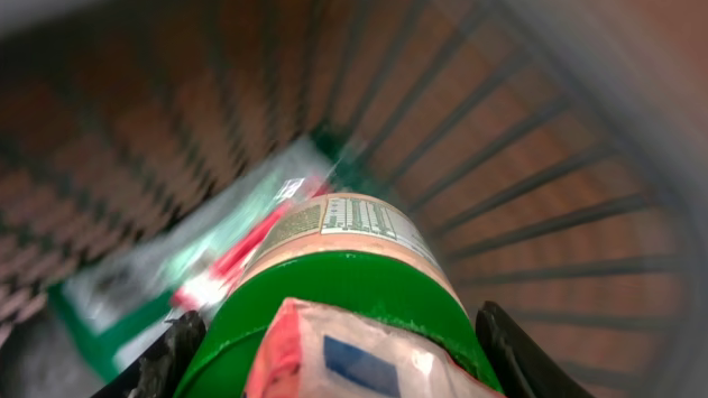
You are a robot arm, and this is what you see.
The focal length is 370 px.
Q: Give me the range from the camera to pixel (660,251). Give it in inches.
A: around 7.4 inches
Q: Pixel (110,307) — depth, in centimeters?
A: around 28.1 centimeters
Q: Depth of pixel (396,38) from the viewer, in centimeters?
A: around 24.7 centimeters
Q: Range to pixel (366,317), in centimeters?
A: around 6.7 centimeters
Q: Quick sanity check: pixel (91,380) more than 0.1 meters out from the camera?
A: yes
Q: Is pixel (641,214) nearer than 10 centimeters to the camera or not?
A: no
